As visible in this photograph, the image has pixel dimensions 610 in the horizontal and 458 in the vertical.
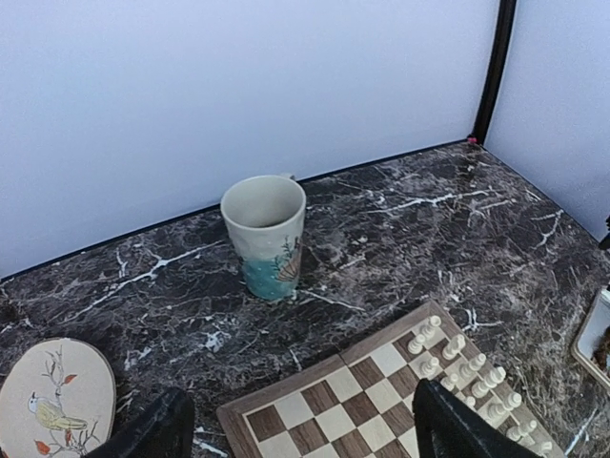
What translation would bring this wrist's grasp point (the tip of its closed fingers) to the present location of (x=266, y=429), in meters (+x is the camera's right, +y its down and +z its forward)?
(-0.032, 0.137, 0.181)

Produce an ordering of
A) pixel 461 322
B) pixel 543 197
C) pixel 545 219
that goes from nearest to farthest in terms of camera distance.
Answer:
pixel 461 322
pixel 545 219
pixel 543 197

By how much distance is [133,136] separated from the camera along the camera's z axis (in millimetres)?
445

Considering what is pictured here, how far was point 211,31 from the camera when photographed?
1.299 feet

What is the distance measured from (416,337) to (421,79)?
52.3cm

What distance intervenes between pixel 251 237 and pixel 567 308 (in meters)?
0.475

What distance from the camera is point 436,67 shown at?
0.587 meters

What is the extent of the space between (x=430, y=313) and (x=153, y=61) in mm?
496

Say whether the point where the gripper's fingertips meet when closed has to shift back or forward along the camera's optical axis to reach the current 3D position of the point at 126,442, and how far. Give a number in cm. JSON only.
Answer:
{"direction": "back", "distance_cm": 3.4}

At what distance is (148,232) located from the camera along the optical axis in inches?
20.45

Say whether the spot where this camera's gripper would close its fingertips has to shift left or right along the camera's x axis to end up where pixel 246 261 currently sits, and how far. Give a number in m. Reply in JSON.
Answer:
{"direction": "left", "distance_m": 0.059}

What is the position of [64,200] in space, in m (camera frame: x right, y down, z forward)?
(-0.388, -0.049, 0.450)

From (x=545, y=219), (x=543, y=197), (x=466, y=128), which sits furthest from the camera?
(x=466, y=128)

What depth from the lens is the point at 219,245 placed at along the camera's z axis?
493 millimetres

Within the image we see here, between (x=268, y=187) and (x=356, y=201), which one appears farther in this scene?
(x=356, y=201)

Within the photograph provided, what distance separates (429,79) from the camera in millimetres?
602

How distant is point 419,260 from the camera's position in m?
0.460

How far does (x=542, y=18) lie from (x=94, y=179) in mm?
942

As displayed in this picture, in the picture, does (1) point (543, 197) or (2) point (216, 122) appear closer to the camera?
(2) point (216, 122)

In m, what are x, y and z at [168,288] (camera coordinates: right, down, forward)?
(-0.182, 0.082, 0.435)

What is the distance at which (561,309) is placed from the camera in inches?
14.62

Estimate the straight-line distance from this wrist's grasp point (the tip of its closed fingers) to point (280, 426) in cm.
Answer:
22.9

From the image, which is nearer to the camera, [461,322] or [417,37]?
[461,322]

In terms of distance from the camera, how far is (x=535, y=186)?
60.0 centimetres

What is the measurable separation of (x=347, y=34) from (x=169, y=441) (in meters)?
0.572

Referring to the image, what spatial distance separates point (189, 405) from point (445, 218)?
20.89 inches

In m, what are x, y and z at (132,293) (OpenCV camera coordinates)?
(-0.239, 0.091, 0.428)
